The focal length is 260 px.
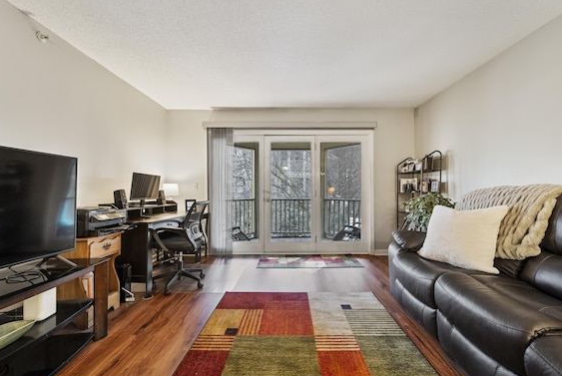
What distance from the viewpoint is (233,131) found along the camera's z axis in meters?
4.14

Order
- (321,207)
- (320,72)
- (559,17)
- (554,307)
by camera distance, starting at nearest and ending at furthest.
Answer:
(554,307) < (559,17) < (320,72) < (321,207)

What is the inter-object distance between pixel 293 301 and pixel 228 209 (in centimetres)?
211

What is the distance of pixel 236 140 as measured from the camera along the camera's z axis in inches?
167

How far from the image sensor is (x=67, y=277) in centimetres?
164

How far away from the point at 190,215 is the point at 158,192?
1.23 metres

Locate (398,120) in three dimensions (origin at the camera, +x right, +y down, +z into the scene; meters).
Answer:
(1.91, -1.09, 4.14)

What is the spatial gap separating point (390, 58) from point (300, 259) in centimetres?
283

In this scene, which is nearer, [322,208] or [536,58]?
[536,58]

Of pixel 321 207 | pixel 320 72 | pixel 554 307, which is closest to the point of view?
pixel 554 307

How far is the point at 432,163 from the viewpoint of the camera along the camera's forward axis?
356 cm

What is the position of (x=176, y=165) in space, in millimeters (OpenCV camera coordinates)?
(-1673, -367, 4242)

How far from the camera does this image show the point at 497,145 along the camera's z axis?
98.3 inches

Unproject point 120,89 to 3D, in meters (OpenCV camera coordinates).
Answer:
(-1.90, -1.17, 3.15)

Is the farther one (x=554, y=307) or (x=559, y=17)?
(x=559, y=17)

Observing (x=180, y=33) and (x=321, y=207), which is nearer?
(x=180, y=33)

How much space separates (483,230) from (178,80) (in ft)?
11.0

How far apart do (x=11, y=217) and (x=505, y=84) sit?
3914 millimetres

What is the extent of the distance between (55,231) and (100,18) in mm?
1603

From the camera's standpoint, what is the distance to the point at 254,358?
5.23ft

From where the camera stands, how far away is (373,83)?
3.13 meters

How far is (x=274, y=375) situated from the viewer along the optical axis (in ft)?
4.74

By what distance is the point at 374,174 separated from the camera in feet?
13.5
